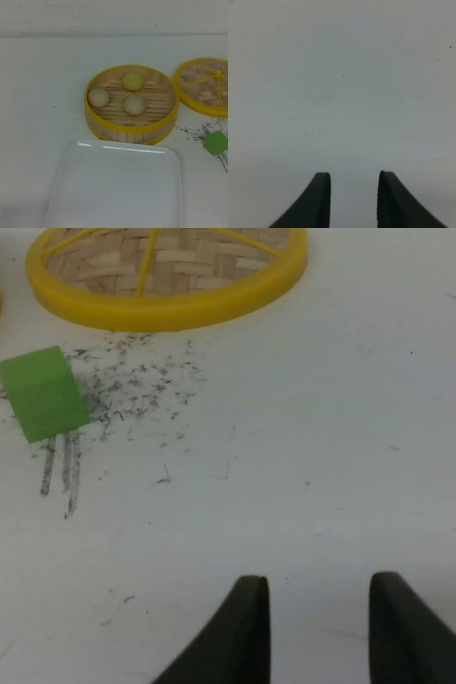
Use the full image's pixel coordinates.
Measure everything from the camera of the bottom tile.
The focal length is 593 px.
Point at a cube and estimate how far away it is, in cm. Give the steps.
Pixel: (41, 392)
Endpoints: (26, 354), (59, 433)
Size in pixels = sqrt((59 - 26)**2 + (433 - 354)**2) = 86 px
Actual size ~ 4.0 cm
Distance from the camera = focal length * actual size / size in pixels = 593 * 4.0 / 86 = 27.6 cm
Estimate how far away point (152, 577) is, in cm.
23.2
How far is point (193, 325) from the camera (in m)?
0.356
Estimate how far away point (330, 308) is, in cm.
36.9
